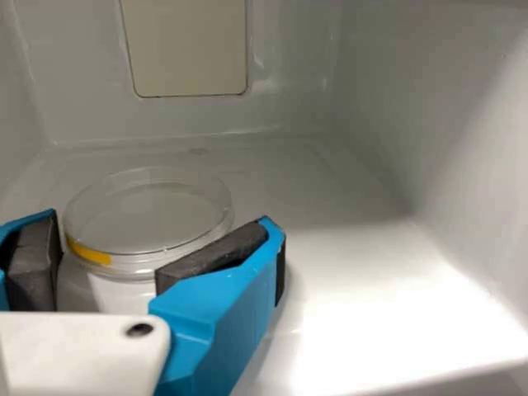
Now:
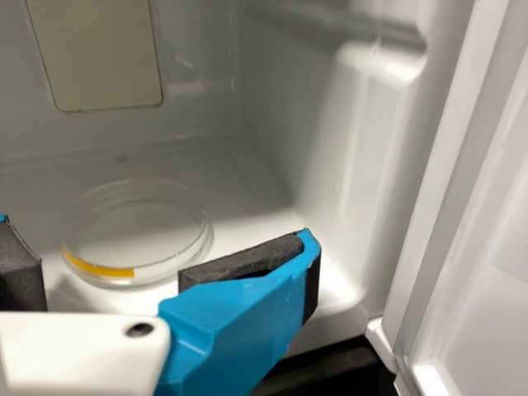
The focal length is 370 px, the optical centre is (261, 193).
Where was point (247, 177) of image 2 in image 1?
[346, 181]
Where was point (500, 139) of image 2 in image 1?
out of view
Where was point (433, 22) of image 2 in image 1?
out of view
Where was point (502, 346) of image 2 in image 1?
out of view
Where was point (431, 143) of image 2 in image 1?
out of view
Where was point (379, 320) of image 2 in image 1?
out of view
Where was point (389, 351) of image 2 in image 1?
out of view
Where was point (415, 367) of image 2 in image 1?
out of view
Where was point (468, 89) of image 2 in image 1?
out of view
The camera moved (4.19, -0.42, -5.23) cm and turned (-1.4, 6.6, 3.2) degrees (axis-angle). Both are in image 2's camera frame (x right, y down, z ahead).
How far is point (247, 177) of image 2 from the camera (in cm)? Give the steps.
In image 1: (346, 181)
Lens distortion: small
With the camera's turn undone = (346, 181) rotated by (1.4, -6.6, -3.2) degrees = (301, 169)
Shift in x = 301 - 247 = 54 px
Pixels from centre = 301 - 261 = 40 px
Depth = (focal length * move right - pixels from centre * move ahead) / shift = (370 * 4.19 - 40 * (-5.23)) / 54 = (1550.3 - (-209.2)) / 54 = 1759.5 / 54 = 32.6 cm
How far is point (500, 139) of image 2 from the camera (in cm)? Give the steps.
In image 1: out of view, so can't triangulate
Depth ≈ 12.3 cm
